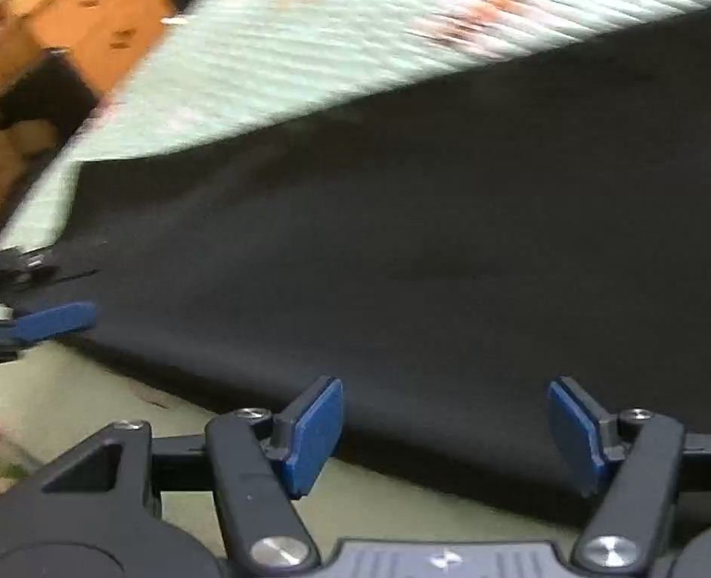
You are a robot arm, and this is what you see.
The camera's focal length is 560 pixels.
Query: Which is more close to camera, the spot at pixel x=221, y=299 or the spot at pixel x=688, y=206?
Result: The spot at pixel x=688, y=206
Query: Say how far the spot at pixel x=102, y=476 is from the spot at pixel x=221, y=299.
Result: 253 millimetres
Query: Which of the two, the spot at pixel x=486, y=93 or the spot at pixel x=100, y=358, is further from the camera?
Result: The spot at pixel x=100, y=358
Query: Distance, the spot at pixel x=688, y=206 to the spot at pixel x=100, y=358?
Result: 376 millimetres
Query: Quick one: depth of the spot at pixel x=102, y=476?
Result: 83 millimetres
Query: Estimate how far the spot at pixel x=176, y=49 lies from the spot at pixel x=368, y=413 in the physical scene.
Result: 736 millimetres
